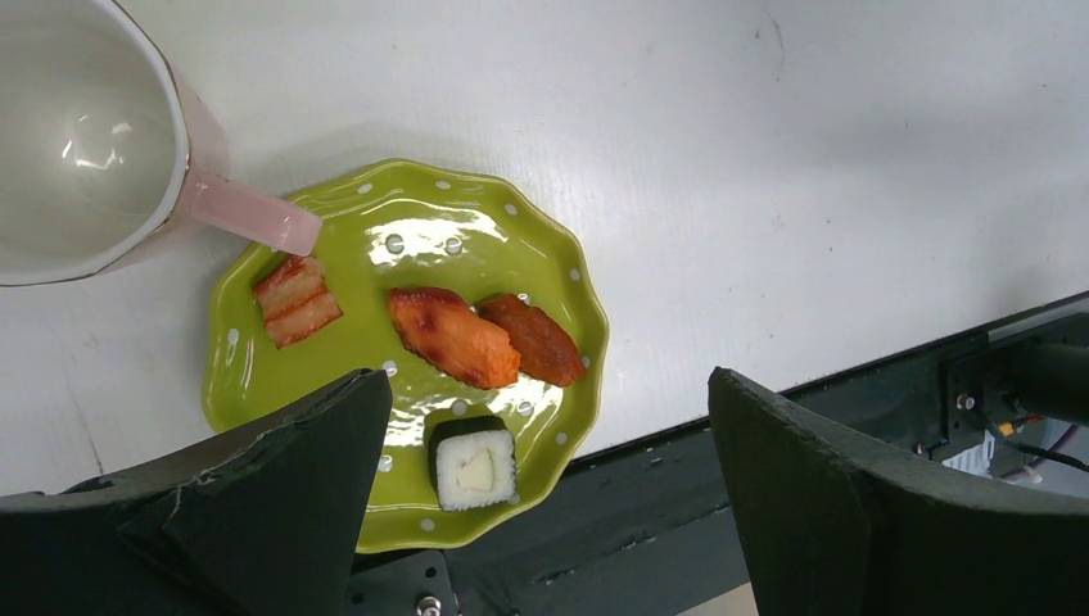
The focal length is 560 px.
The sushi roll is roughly 4.2 cm across.
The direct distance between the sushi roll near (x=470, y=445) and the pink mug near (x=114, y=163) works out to 19.7 cm.
